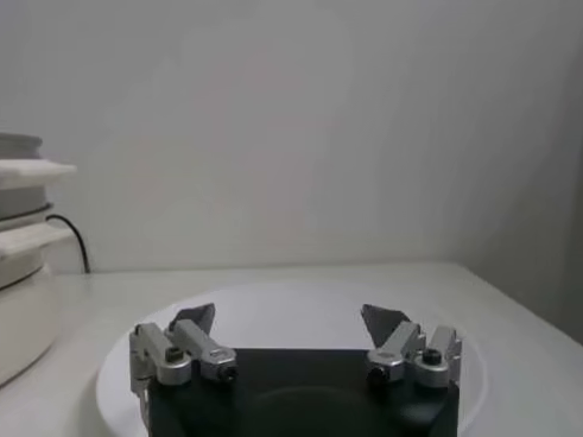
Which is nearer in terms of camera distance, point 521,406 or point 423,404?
point 423,404

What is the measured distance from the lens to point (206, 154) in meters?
0.63

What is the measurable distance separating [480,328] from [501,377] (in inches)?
3.70

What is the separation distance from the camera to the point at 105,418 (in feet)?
0.84

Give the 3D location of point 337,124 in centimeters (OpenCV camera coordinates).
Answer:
(7.3, -15.0, 62.4)

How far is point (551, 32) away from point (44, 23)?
78.5 centimetres

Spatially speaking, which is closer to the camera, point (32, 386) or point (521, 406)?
point (521, 406)

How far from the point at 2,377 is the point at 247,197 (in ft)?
1.34

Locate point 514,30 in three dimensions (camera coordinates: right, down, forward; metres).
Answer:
(0.334, -0.282, 0.598)

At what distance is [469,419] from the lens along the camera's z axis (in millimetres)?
241

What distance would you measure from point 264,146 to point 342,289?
26.3 centimetres

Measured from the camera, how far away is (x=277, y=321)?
44.7cm

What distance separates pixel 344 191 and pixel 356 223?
0.06 metres

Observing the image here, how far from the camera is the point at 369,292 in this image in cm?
51.4

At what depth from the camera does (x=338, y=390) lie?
0.453ft

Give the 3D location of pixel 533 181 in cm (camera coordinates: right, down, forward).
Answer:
(39.0, -6.0, 64.4)

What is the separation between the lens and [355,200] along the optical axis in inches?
25.54

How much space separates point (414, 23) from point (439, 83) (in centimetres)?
9.8

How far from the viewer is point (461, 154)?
63.5cm

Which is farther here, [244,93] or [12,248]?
[244,93]

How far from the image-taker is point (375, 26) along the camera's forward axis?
596 mm

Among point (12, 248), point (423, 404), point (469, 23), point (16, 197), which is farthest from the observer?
point (469, 23)

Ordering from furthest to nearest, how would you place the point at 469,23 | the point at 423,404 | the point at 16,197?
the point at 469,23
the point at 16,197
the point at 423,404
